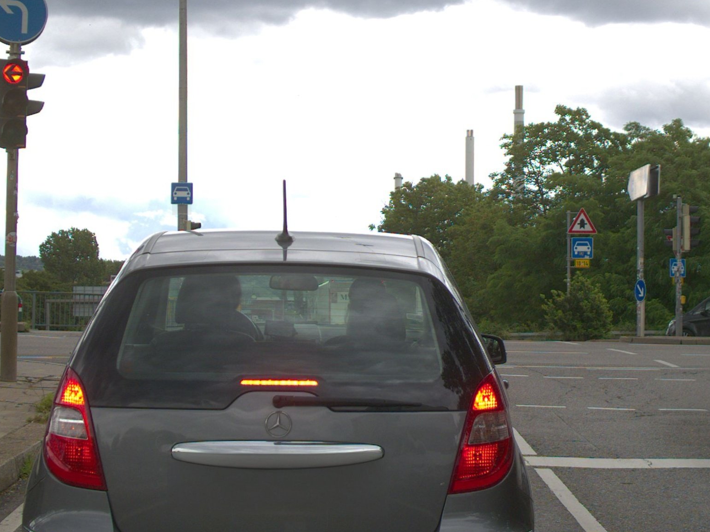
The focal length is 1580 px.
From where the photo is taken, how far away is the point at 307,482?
5.07 metres

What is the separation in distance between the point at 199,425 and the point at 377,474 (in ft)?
1.95

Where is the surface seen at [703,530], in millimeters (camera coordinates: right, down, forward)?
(1931, 1455, 8718)

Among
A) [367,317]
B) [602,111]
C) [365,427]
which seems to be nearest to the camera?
[365,427]

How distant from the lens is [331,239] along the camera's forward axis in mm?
6217

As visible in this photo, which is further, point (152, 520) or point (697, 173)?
point (697, 173)

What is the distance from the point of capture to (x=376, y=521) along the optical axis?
5.05 meters

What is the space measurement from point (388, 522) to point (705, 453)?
7534 mm

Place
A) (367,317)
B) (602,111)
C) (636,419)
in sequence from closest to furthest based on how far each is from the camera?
(367,317) → (636,419) → (602,111)

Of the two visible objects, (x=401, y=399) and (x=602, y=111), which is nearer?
(x=401, y=399)

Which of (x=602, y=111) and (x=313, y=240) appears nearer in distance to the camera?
(x=313, y=240)

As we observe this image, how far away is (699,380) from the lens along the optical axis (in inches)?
777

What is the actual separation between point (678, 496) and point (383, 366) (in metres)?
4.86

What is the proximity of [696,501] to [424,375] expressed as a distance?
17.0 feet

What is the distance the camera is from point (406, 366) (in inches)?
217

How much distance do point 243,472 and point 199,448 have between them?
207 millimetres

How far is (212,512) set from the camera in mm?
5183

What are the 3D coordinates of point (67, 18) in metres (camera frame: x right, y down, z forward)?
(-2.81, -2.41, 15.41)

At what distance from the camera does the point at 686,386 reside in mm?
18899

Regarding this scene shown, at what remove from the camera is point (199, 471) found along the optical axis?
5086 mm

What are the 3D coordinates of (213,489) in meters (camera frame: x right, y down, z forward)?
(-0.45, 0.71, 5.05)

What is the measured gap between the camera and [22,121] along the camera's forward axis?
1513 centimetres

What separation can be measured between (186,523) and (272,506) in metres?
0.29
